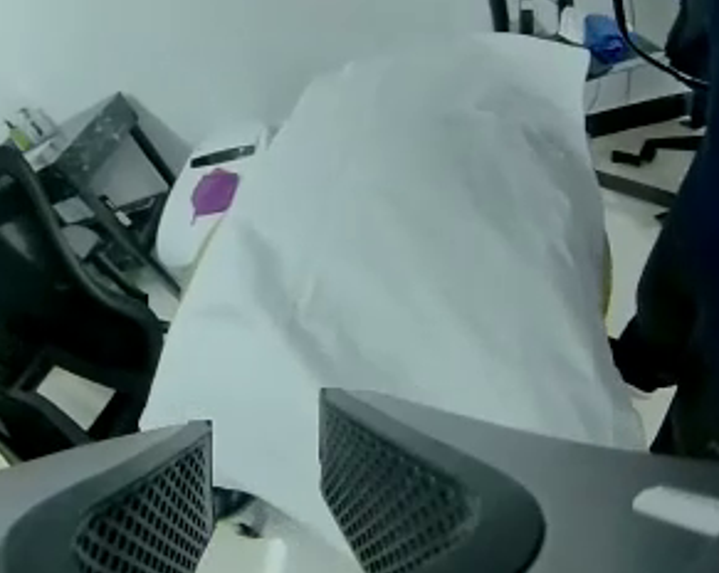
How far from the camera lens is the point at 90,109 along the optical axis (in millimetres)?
1155

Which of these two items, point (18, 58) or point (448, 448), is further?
point (18, 58)

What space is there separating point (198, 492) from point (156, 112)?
1572mm

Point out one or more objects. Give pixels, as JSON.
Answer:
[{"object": "pillow", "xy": [416, 238]}]

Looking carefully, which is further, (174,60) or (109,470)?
(174,60)

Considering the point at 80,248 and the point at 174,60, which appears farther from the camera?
the point at 174,60

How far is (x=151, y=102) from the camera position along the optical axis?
1203 mm

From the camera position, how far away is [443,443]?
0.08m

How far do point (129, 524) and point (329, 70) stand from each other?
1387mm

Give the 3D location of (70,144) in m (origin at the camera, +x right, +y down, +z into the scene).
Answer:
(-0.931, -0.445, 0.915)

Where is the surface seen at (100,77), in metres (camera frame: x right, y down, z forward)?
(-1.000, -0.812, 1.079)

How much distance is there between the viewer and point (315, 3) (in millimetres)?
991

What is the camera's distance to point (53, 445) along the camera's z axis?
2.028 ft

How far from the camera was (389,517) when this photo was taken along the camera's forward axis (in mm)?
88

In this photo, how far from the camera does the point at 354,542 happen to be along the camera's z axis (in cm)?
10.3

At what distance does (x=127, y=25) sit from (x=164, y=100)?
0.33m

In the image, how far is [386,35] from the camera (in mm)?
1101

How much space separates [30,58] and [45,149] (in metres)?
0.42
